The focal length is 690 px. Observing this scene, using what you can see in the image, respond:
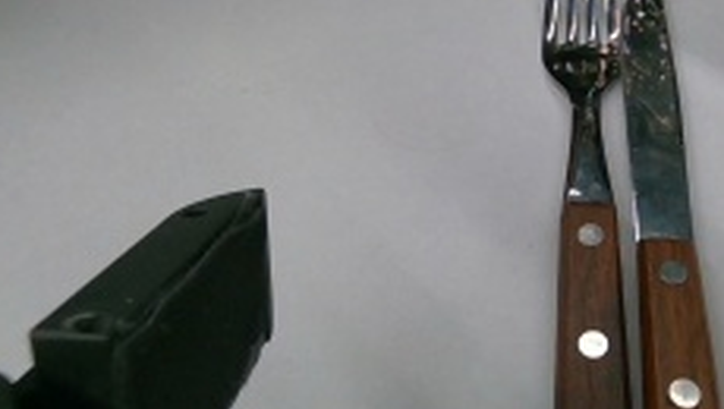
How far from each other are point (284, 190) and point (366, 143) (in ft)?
0.084

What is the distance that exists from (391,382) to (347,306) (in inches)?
0.86

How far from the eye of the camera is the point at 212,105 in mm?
214

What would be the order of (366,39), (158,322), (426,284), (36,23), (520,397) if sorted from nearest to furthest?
1. (158,322)
2. (520,397)
3. (426,284)
4. (366,39)
5. (36,23)

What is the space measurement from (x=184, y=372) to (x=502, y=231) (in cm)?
10.5

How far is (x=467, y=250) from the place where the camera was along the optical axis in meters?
0.163

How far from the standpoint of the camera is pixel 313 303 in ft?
0.538

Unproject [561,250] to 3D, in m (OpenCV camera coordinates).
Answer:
(0.045, 0.010, 0.150)

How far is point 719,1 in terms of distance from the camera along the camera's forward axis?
198 millimetres

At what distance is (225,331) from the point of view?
8.2cm

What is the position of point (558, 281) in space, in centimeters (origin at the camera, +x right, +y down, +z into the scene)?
(4.5, 1.8, 15.3)

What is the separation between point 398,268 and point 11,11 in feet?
0.620

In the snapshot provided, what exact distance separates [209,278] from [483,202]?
104 mm

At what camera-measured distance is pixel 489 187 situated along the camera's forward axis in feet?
0.569

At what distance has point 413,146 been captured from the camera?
187 millimetres

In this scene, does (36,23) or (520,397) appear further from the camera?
(36,23)

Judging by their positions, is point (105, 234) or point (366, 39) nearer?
point (105, 234)

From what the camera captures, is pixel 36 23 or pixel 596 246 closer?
pixel 596 246

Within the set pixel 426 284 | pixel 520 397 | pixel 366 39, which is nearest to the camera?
pixel 520 397

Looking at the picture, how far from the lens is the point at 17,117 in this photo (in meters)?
0.228

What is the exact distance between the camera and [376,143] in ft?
0.626

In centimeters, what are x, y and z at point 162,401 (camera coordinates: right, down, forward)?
(-1.8, 1.9, 7.0)

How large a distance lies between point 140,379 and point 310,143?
0.440 feet
